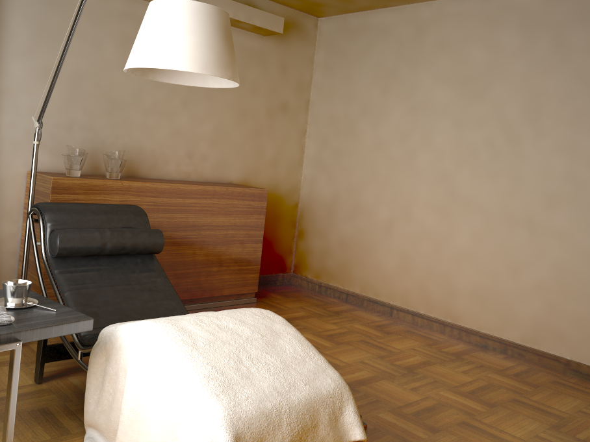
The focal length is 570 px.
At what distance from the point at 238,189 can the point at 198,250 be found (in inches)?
21.4

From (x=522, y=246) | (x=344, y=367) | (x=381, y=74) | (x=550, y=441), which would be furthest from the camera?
(x=381, y=74)

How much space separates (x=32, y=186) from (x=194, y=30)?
1.48 metres

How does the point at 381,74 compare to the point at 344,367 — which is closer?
the point at 344,367

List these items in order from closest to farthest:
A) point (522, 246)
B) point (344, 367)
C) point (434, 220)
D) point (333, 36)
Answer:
point (344, 367)
point (522, 246)
point (434, 220)
point (333, 36)

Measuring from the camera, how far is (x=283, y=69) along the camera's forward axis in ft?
16.3

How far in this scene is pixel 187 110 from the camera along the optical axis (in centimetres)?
436

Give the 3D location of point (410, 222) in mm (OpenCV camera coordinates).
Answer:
(896, 7, 4466)

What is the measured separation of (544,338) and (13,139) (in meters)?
3.58

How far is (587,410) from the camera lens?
3.11 meters

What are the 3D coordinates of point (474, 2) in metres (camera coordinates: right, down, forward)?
(1.30, -1.58, 4.06)

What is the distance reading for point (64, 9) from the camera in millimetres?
3609

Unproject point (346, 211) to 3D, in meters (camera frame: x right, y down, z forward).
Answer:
(0.44, -0.08, 4.94)

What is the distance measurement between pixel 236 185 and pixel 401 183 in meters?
1.30

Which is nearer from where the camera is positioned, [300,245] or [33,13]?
[33,13]

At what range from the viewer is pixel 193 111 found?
440 cm

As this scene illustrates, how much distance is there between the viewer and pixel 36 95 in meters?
3.58

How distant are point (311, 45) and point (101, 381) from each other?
3800 mm

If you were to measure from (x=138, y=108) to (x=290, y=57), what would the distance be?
5.12ft

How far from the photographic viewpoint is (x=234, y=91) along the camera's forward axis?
4635mm

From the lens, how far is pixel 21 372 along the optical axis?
2767mm

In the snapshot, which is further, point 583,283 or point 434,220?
point 434,220

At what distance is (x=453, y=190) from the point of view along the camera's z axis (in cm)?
420
